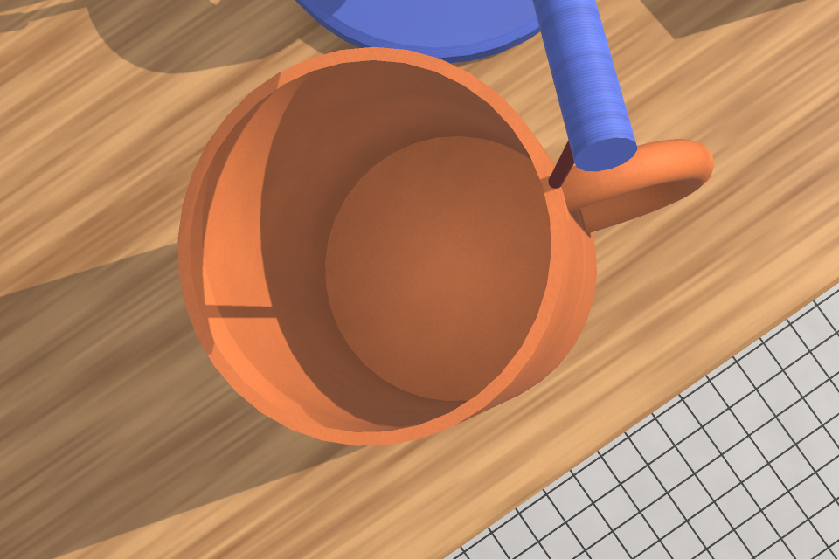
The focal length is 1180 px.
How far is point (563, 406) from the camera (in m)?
0.42
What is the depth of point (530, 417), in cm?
42.3
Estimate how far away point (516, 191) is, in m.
0.37
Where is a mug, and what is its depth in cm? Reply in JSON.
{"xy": [396, 245], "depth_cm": 37.5}
